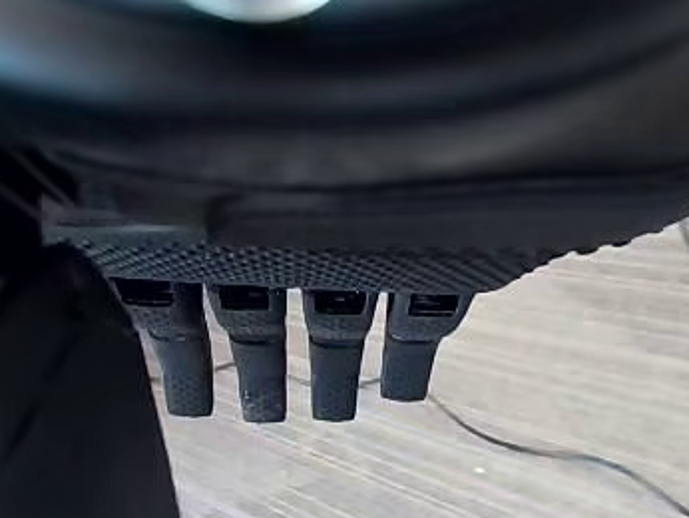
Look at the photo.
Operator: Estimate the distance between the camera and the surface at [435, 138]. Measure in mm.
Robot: 58
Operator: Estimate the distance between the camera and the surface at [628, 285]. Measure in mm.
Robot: 774
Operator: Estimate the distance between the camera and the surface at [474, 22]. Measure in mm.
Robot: 52
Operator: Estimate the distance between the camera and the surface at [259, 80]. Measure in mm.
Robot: 50
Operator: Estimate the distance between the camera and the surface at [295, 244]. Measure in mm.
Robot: 65
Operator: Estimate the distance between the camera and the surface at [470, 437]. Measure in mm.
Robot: 758
